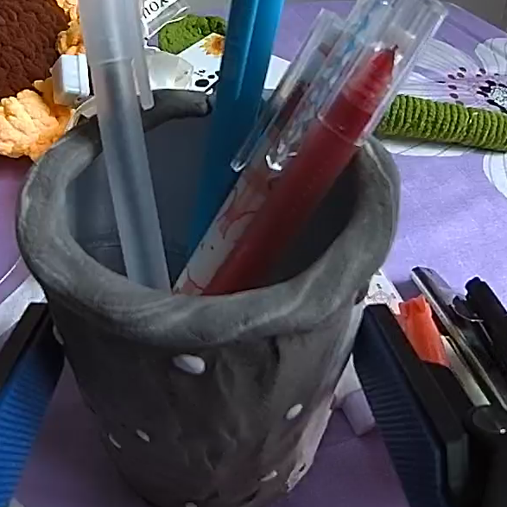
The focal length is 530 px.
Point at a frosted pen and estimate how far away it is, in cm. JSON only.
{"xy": [117, 98], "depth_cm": 9.3}
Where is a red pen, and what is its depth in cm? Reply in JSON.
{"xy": [298, 175], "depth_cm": 9.6}
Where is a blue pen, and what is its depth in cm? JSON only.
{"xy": [246, 63], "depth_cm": 10.1}
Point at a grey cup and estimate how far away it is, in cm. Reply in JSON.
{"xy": [212, 348], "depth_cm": 7.3}
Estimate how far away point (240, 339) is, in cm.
7.2
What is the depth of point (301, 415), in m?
0.096
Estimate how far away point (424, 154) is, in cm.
27.5
